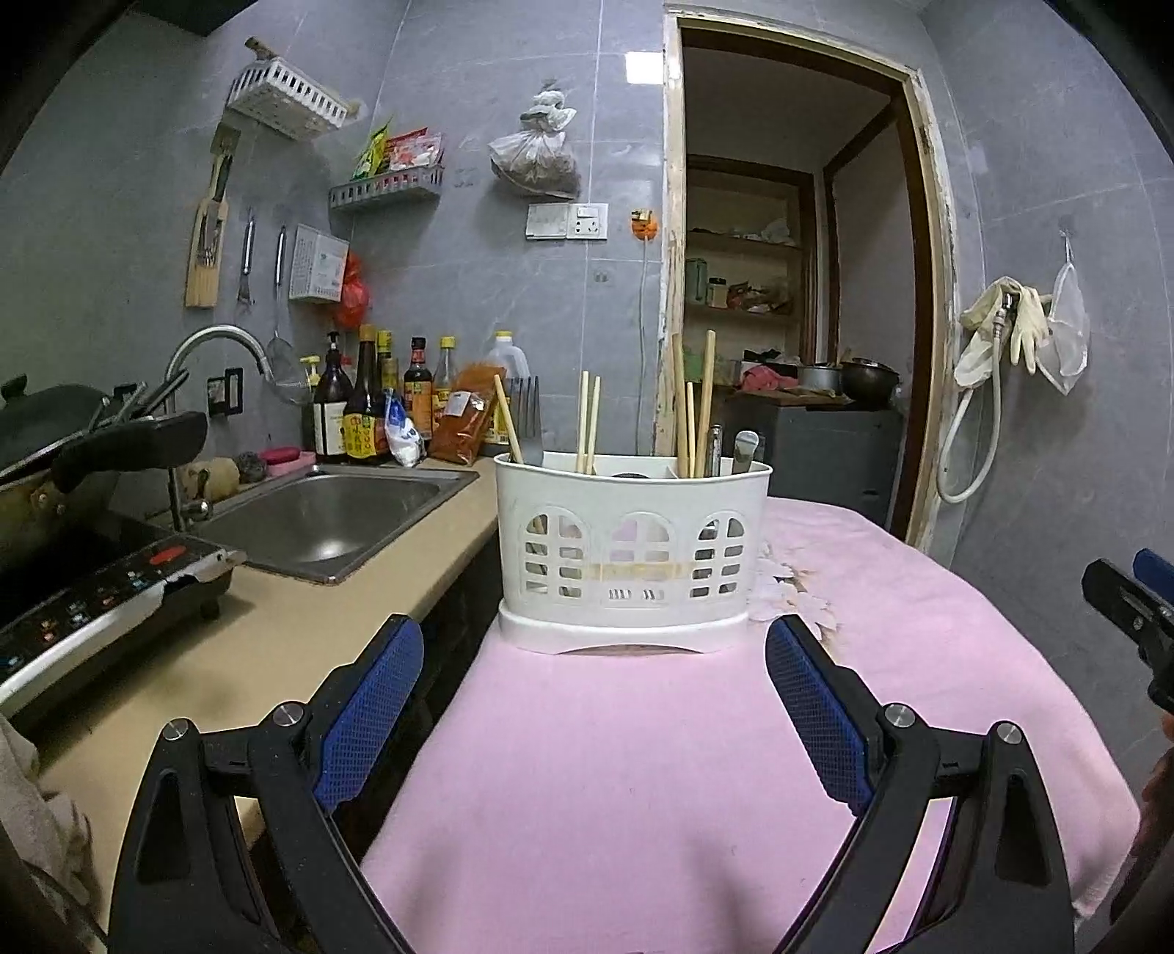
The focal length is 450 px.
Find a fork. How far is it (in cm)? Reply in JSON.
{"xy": [530, 419], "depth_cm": 89.8}
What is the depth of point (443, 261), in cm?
87.3
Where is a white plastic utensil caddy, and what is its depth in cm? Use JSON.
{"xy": [632, 555], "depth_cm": 27.8}
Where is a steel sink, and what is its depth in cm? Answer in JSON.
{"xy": [331, 514], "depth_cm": 72.0}
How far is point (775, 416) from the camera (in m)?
1.258
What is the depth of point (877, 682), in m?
0.247
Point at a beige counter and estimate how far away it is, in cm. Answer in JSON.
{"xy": [243, 646], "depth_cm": 24.2}
